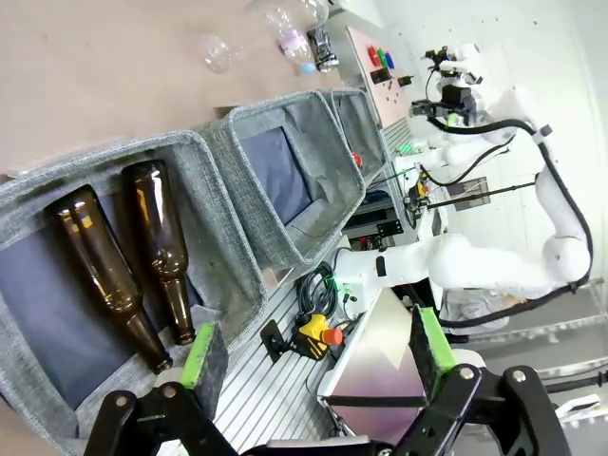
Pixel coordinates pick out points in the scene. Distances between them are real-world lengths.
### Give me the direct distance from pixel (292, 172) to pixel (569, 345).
Pixel (292, 172) and pixel (569, 345) are 3.30 metres apart.

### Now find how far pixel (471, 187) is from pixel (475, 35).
Straight-line distance, pixel (475, 35) to pixel (471, 187): 1.53 metres.

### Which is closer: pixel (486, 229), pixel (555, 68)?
Between pixel (486, 229) and pixel (555, 68), the lens is nearest to pixel (555, 68).

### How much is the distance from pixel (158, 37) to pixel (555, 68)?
The straight-line distance between pixel (158, 37) and pixel (555, 68) is 3.42 metres.

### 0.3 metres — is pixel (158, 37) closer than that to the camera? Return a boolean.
false

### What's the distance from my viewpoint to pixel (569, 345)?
Pixel (569, 345) has a depth from the camera of 2.43 metres.

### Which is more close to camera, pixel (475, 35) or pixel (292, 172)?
Between pixel (475, 35) and pixel (292, 172), the lens is nearest to pixel (292, 172).

